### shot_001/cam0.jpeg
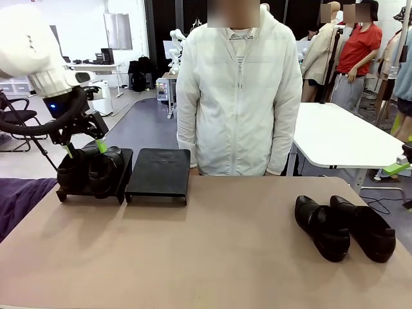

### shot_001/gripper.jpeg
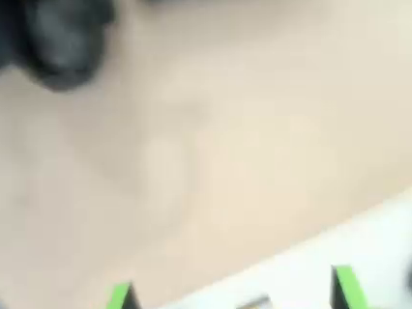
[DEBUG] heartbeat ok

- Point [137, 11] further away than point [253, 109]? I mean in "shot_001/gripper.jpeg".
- no
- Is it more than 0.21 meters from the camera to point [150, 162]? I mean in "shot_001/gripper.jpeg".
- yes
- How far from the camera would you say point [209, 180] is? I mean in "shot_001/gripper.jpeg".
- 0.430 meters
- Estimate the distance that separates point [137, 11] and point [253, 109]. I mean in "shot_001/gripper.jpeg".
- 0.177 meters
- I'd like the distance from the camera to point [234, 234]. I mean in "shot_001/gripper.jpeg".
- 0.459 meters
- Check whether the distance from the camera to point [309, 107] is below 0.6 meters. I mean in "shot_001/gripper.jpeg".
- yes
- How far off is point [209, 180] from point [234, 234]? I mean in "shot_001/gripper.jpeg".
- 0.086 meters
